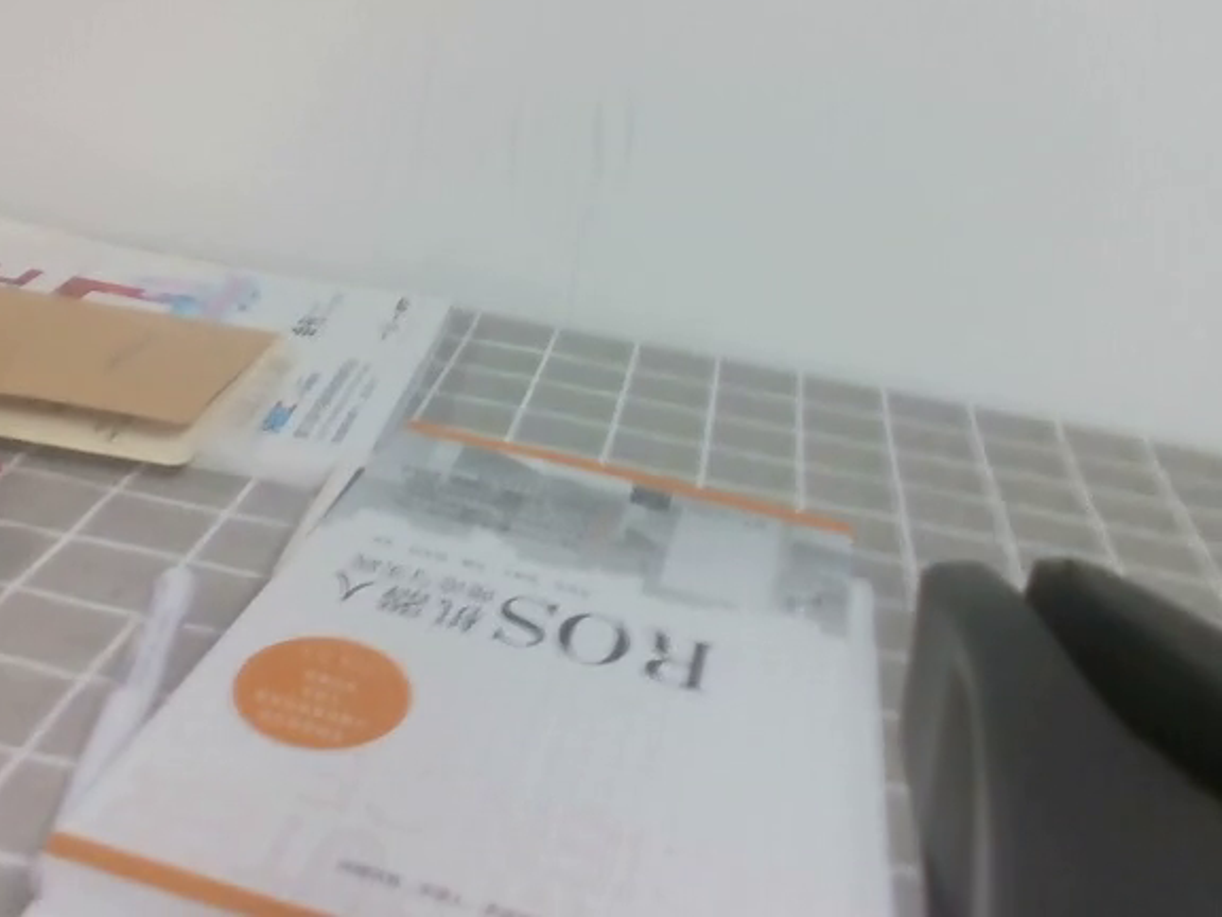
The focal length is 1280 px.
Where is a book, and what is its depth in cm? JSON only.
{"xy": [503, 750], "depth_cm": 36.4}
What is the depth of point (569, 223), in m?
0.735
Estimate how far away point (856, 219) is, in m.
0.701
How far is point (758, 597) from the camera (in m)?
0.452
